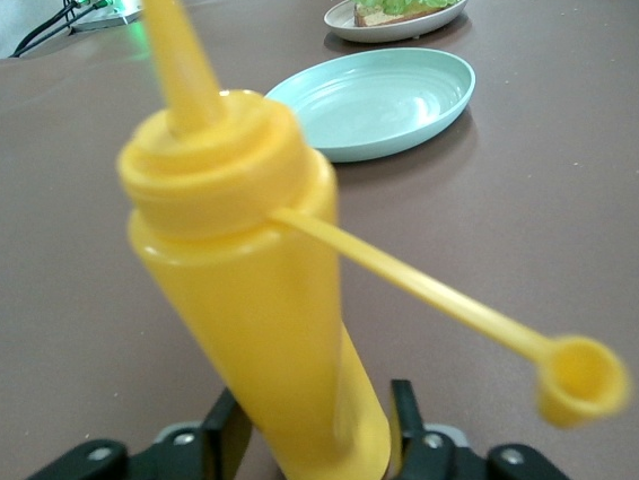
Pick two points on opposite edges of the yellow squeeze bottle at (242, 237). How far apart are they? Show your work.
True size ~ 4.1 cm
Edge pixels: (163, 291), (333, 177)
Size in the image = sqrt((333 - 163)**2 + (291 - 177)**2) = 205 px
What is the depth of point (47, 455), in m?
0.208
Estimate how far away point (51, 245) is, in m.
0.348
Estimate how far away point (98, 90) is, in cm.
63.3
